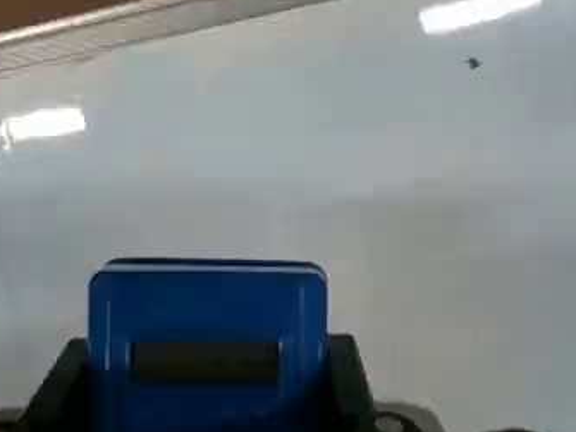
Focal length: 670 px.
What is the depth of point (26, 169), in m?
0.254
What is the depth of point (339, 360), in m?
0.133
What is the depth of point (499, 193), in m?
0.234
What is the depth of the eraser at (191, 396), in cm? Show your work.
Actual size: about 4.3 cm
Edges: (92, 396), (313, 398)
Apparent size = sqrt((313 - 92)^2 + (398 - 396)^2) = 221 px
Distance from the camera = focal length * actual size / apparent size = 670 * 4.3 / 221 = 13.0 cm
